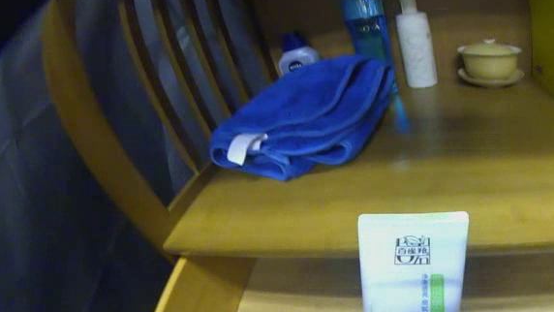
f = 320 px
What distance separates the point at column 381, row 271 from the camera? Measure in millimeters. About 101 millimeters.
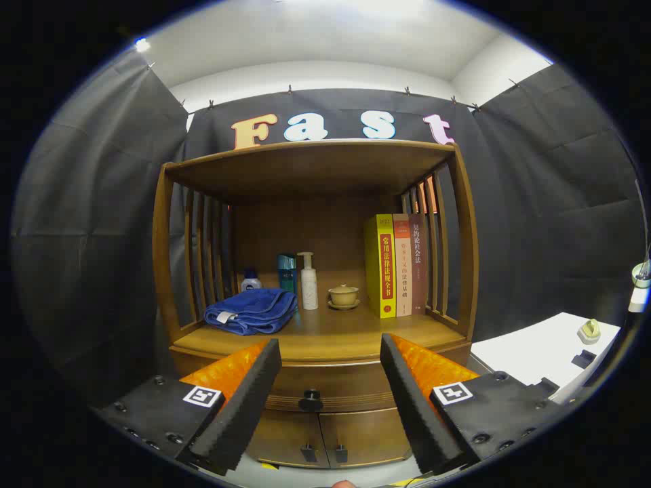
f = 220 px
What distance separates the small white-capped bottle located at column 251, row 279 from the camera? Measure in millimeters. About 699 millimeters.
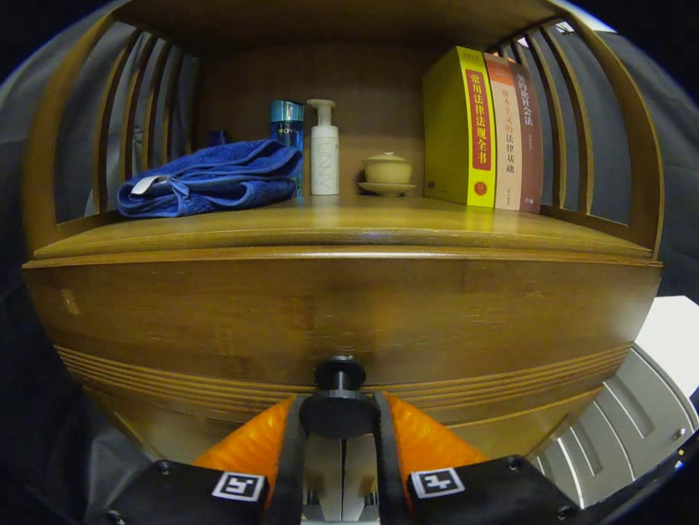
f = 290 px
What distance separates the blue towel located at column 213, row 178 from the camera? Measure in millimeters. About 235 millimeters.
